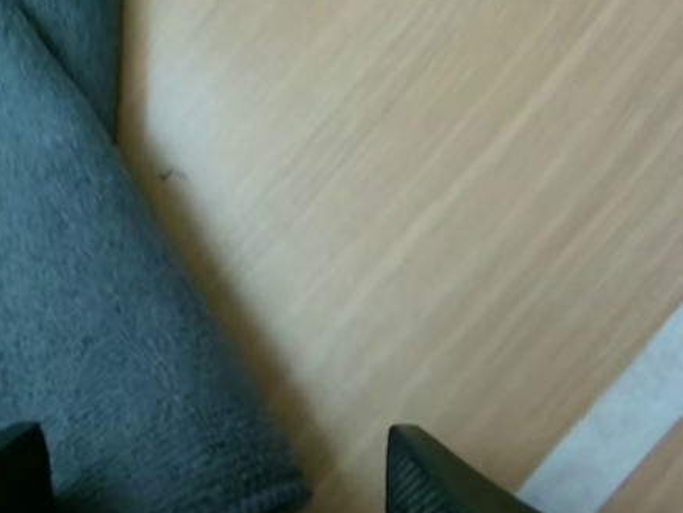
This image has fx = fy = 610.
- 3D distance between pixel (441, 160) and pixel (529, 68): 0.03 m
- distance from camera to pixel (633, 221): 0.13 m
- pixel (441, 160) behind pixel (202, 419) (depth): 0.03 m
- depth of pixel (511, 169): 0.14 m
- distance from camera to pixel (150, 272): 0.14 m
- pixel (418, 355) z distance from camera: 0.13 m
